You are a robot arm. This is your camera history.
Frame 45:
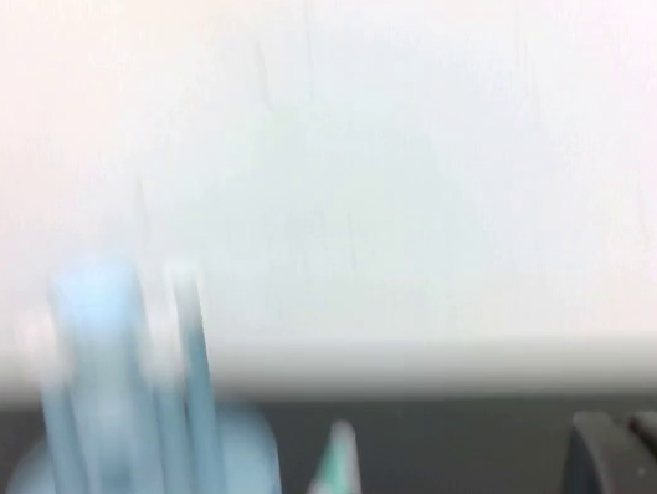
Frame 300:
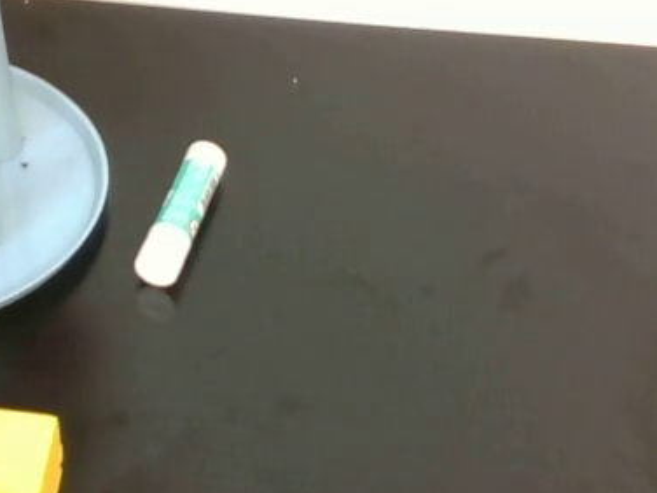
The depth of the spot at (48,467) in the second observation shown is thirteen inches.
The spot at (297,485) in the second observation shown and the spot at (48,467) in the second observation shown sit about four inches from each other.
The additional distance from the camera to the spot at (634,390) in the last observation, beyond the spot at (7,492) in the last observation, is four inches.
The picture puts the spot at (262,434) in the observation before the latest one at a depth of twenty-one inches.
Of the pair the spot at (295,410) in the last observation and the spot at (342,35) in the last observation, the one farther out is the spot at (342,35) in the last observation.
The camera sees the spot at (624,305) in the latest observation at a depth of eighteen inches.
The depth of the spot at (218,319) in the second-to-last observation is twenty-five inches.
